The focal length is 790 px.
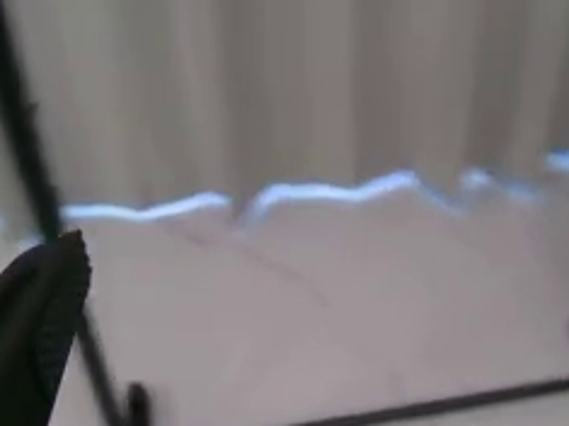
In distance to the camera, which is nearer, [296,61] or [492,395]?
[492,395]

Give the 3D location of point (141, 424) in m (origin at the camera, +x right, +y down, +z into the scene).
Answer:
(-0.200, 0.301, 1.101)

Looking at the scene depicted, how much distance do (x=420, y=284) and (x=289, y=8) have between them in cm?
52.1

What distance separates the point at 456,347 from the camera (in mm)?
1231

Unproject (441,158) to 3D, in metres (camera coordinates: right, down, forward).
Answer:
(0.305, -0.102, 1.510)

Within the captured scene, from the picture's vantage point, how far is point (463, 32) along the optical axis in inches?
53.60

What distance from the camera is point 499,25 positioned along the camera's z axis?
138.0 centimetres

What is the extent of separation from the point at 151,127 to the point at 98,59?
0.15 meters

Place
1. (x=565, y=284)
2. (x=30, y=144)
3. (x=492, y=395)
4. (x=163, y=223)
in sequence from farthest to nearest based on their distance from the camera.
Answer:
(x=163, y=223)
(x=565, y=284)
(x=492, y=395)
(x=30, y=144)

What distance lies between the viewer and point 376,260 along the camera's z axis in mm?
1416

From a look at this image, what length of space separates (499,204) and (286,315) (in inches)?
20.46

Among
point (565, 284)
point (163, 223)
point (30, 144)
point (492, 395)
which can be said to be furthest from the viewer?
point (163, 223)

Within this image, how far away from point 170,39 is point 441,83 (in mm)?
484

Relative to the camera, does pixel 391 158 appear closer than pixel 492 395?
No

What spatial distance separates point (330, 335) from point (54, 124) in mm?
624

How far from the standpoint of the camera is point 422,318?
1.29 metres

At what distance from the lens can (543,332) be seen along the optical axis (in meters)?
1.25

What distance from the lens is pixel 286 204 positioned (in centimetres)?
156.5

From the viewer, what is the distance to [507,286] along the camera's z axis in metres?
1.34

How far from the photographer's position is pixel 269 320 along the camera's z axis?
1298 mm

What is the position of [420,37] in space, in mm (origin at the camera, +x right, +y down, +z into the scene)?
(242, -307, 1401)

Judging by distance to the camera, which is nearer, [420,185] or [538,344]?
[538,344]

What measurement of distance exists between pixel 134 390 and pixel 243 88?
22.42 inches
